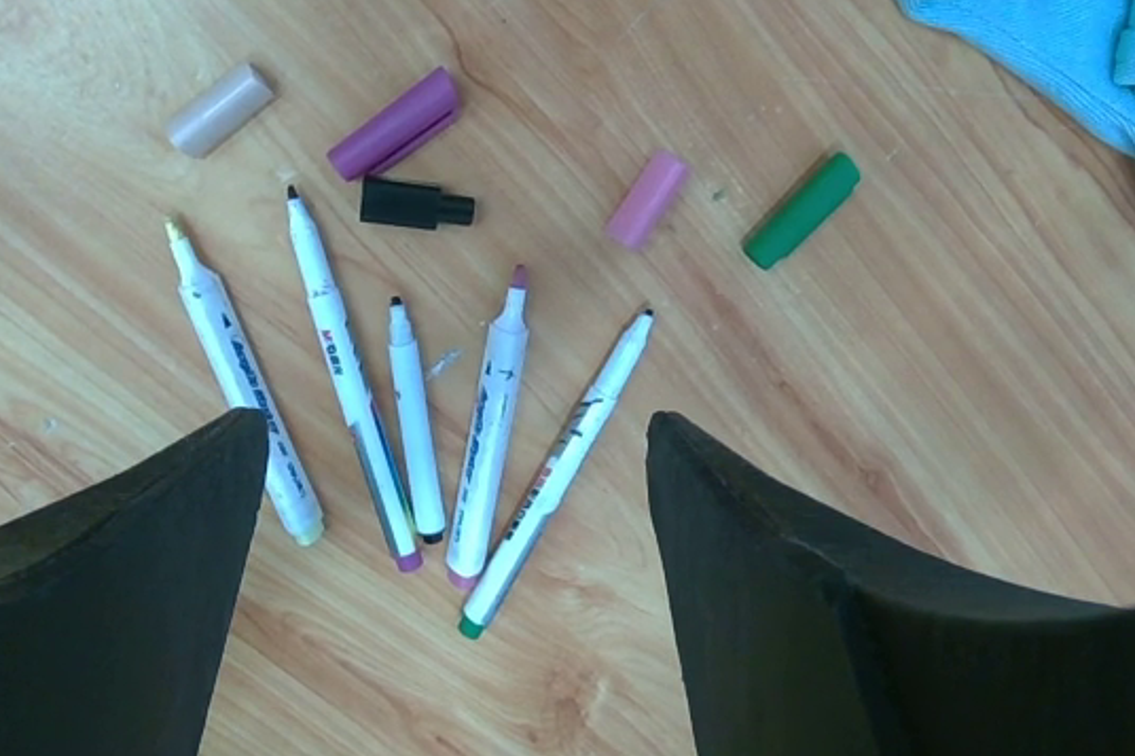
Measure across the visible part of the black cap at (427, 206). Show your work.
Actual size ≈ 3.3 cm
Edges: (361, 199), (472, 211)
Size in pixels = √((472 − 361)² + (211 − 199)²) = 112 px
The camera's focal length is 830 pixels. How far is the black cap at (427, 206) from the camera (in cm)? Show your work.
Depth = focal length × actual size / size in pixels = 830 × 3.3 / 112 = 24.5 cm
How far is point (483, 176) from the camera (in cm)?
25.2
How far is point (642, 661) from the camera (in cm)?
31.0
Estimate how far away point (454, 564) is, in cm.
27.8
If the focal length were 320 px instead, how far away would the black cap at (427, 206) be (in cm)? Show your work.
Depth = focal length × actual size / size in pixels = 320 × 3.3 / 112 = 9.4 cm
